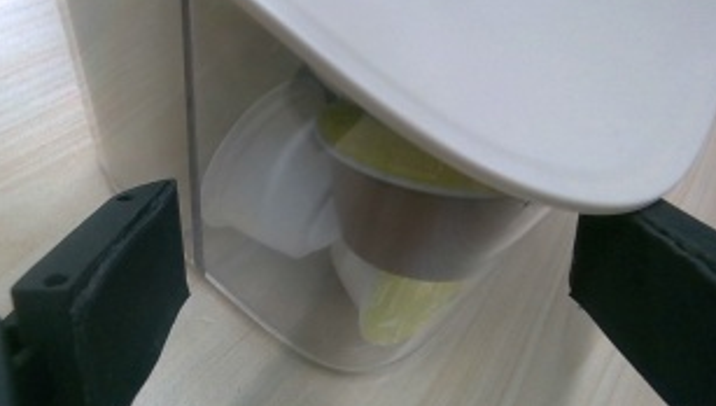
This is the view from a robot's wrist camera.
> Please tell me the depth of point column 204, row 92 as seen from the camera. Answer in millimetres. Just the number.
108
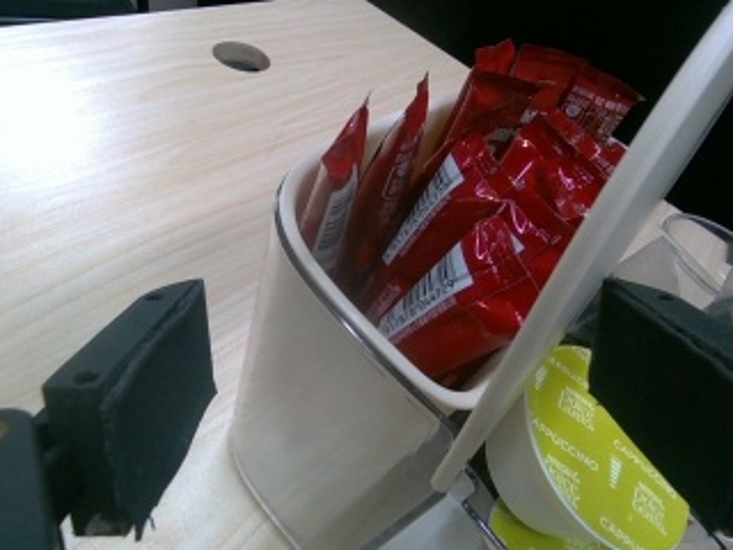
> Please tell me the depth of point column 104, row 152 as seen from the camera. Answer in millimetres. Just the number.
296
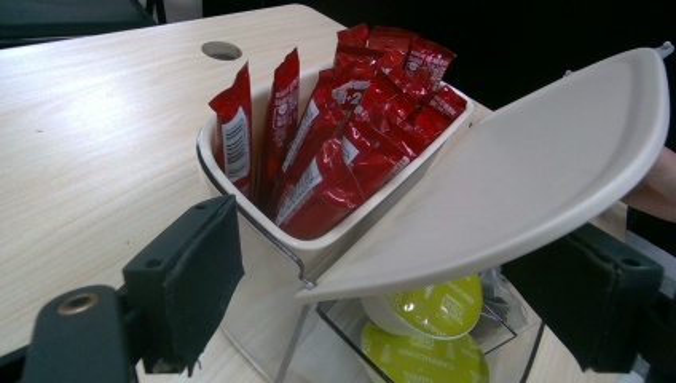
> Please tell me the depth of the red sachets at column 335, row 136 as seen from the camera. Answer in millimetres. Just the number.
130
